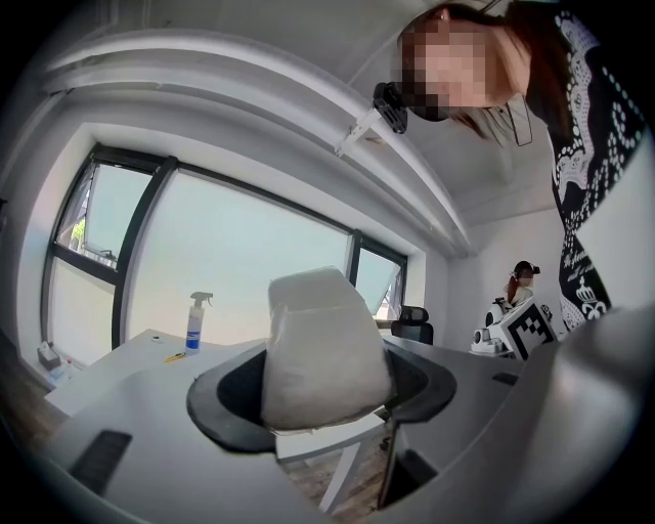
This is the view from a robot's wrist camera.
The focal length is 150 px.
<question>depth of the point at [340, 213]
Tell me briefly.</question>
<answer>Approximately 123 centimetres.</answer>
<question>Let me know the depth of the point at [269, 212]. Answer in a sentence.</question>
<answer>The point at [269, 212] sits about 113 centimetres away.</answer>
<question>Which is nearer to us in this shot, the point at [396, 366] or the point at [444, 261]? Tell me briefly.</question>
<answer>The point at [396, 366], I think.</answer>
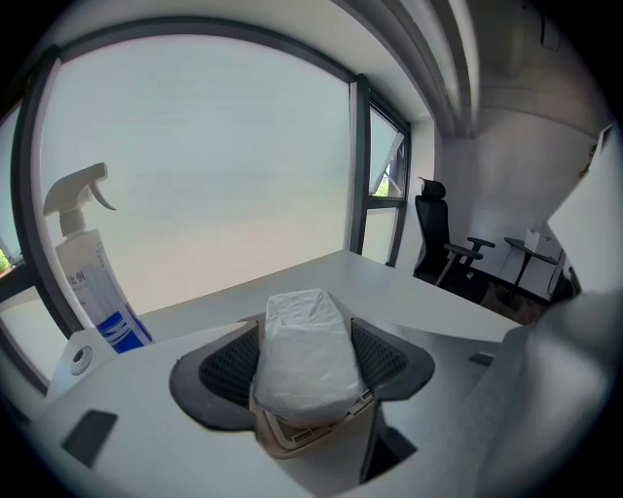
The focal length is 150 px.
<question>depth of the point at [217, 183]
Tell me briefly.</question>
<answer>Approximately 47 centimetres.</answer>
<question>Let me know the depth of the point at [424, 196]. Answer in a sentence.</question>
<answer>The point at [424, 196] sits about 91 centimetres away.</answer>
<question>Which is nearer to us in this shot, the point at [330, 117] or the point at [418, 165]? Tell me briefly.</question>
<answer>The point at [330, 117], I think.</answer>
